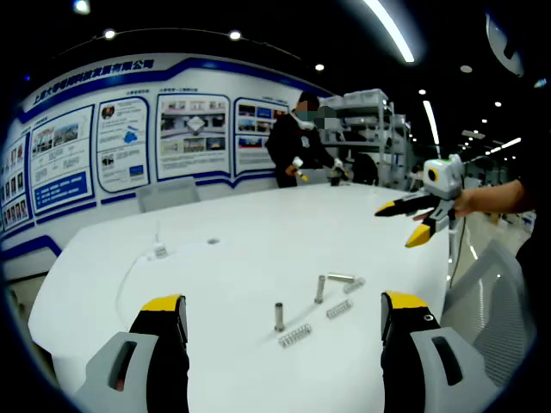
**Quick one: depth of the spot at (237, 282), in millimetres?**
~355 mm

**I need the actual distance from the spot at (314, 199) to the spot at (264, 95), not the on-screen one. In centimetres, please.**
~210.3 cm

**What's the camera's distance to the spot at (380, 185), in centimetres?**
~205.3 cm

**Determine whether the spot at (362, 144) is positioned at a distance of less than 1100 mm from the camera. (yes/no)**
No

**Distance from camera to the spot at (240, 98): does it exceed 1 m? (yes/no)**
Yes

